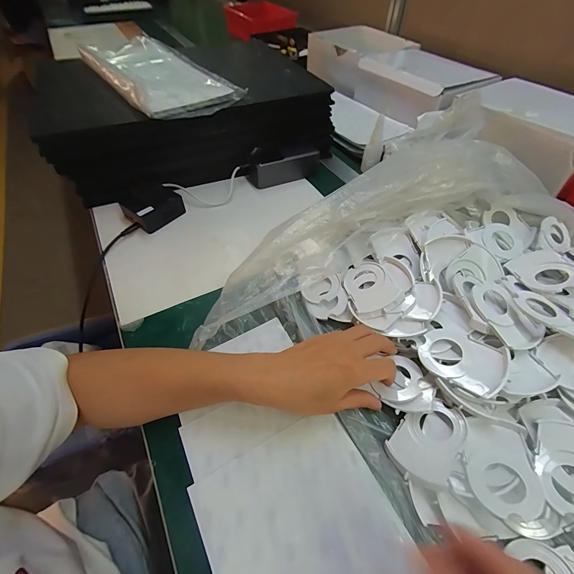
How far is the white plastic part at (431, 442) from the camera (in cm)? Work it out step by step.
Edge pixels: (441, 404), (411, 479)
Actual size ≈ 7.8 cm
Apparent size = √((441 − 411)² + (479 − 404)²) = 81 px
Focal length ≈ 310 px
Depth = focal length × actual size ÷ apparent size = 310 × 7.8 ÷ 81 = 29.9 cm
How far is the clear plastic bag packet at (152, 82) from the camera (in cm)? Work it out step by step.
Edge pixels: (79, 47), (247, 90)
Actual size ≈ 32.2 cm
Apparent size = √((247 − 79)² + (90 − 47)²) = 173 px
Depth = focal length × actual size ÷ apparent size = 310 × 32.2 ÷ 173 = 57.7 cm
